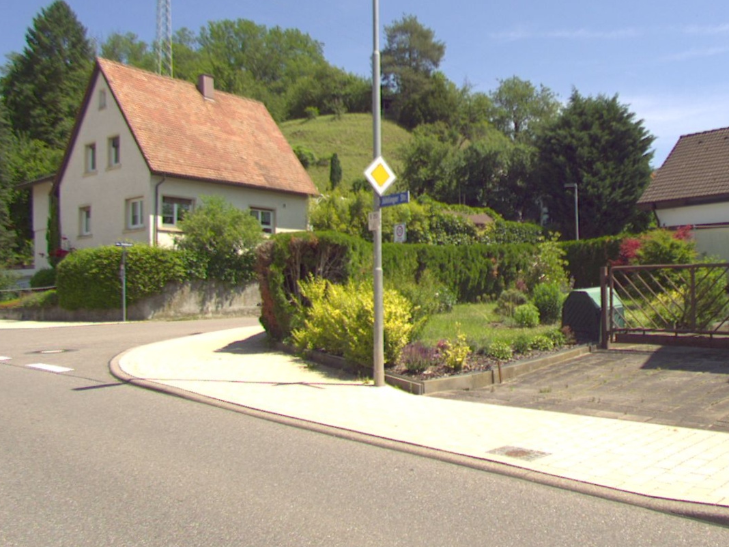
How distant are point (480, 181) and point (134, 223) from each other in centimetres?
2264

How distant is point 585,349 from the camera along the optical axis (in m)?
11.8

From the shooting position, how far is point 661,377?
889 centimetres

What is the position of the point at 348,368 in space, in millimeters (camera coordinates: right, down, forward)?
(-223, 1446, 10804)

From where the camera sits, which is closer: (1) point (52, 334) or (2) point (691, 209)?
(1) point (52, 334)

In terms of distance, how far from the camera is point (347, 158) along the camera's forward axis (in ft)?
199

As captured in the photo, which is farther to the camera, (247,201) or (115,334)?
(247,201)

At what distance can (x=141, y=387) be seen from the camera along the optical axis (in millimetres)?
10066

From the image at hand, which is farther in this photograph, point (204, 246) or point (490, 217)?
point (490, 217)

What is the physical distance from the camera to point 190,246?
28237 mm

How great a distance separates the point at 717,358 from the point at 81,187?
30258 millimetres

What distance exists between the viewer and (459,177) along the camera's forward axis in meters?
44.8

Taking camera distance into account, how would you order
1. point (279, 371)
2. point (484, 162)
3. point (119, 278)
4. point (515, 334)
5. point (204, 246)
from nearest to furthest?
point (279, 371)
point (515, 334)
point (119, 278)
point (204, 246)
point (484, 162)

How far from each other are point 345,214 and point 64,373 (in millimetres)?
21272

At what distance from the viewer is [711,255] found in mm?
23722

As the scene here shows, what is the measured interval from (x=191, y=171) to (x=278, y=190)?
4.48 metres

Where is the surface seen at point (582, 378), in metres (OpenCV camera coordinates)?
(3.19, 1.49, 9.65)

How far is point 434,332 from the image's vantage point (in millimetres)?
13304

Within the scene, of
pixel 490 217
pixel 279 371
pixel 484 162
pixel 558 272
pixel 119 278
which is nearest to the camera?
pixel 279 371

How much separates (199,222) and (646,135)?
2817 cm

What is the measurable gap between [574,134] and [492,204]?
7557mm

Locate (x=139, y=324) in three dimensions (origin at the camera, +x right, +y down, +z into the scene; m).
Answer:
(-8.32, 1.84, 26.96)

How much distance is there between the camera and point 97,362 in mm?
13862
